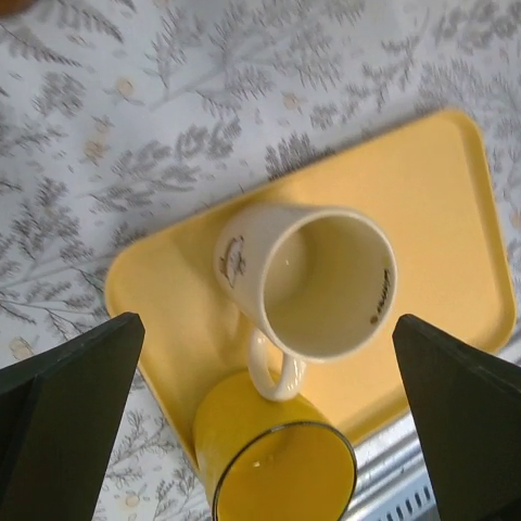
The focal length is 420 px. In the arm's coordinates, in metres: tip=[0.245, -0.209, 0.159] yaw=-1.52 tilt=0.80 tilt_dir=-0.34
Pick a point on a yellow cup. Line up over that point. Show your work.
Yellow cup: at (272, 460)
Going straight down, the gripper lands at: (191, 264)
Offset right in the picture ≈ 0.051 m
Offset up in the picture ≈ -0.143 m
Picture right, in the arm's axes = (cos(yaw), sin(yaw)) = (cos(-1.52), sin(-1.52)) = (0.051, -0.999)
Picture up, in the arm's axes = (-sin(yaw), cos(yaw)) = (0.999, 0.051)
Move = offset right × picture right + offset up × picture up = 0.051 × (0.051, -0.999) + (-0.143) × (0.999, 0.051) = (-0.140, -0.058) m
Target = tip + move = (0.245, -0.209) + (-0.140, -0.058) = (0.105, -0.267) m
Length of the move = √((-0.140)² + (-0.058)²) = 0.152 m
Lined up to begin with (within 0.02 m)? 0.152 ≥ 0.02, so no
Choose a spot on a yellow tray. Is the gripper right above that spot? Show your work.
Yellow tray: at (418, 178)
Going straight down, the gripper lands at: (191, 264)
Offset right in the picture ≈ 0.180 m
Offset up in the picture ≈ 0.060 m
Picture right, in the arm's axes = (cos(yaw), sin(yaw)) = (cos(-1.52), sin(-1.52)) = (0.051, -0.999)
Picture up, in the arm's axes = (-sin(yaw), cos(yaw)) = (0.999, 0.051)
Move = offset right × picture right + offset up × picture up = 0.180 × (0.051, -0.999) + 0.060 × (0.999, 0.051) = (0.069, -0.177) m
Target = tip + move = (0.245, -0.209) + (0.069, -0.177) = (0.314, -0.386) m
Length of the move = √(0.069² + (-0.177)²) = 0.190 m
Lined up (within 0.02 m)? 0.190 ≥ 0.02, so no
